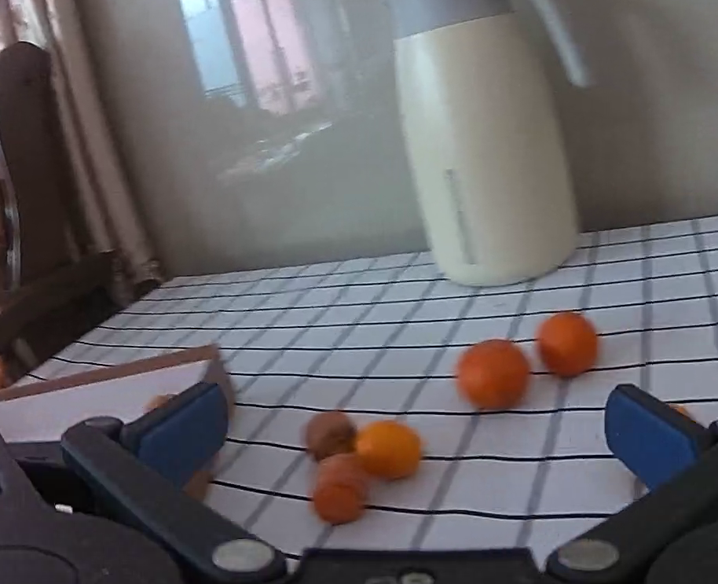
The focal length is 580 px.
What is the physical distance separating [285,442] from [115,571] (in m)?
0.307

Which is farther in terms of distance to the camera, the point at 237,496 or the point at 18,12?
the point at 18,12

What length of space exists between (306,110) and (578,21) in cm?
31.5

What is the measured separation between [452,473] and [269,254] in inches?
20.21

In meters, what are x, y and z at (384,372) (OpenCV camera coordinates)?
(0.017, 0.056, 0.403)

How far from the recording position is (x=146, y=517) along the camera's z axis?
0.217 feet

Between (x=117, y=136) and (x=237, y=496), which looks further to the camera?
(x=117, y=136)

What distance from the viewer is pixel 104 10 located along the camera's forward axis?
720 mm

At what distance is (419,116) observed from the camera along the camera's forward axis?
45.3 cm

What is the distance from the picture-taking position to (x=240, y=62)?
657mm

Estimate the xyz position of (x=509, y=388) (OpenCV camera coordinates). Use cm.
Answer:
(8.0, 5.3, 30.6)

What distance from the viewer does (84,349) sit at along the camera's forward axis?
0.621 metres

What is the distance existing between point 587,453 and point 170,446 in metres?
0.219

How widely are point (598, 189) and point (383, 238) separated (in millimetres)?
246

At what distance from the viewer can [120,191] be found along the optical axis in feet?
2.613

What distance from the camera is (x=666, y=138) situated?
18.96 inches

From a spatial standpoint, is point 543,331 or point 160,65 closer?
point 543,331

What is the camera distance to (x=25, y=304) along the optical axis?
2.143 feet

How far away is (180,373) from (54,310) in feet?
1.366

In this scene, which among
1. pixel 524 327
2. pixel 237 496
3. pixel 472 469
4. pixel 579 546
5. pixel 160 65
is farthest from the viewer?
pixel 160 65

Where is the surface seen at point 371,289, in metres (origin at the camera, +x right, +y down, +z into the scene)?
(0.011, -0.002, 0.555)

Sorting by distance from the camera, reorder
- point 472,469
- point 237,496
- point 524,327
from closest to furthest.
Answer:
point 472,469, point 237,496, point 524,327

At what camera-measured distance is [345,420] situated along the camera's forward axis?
1.029 feet
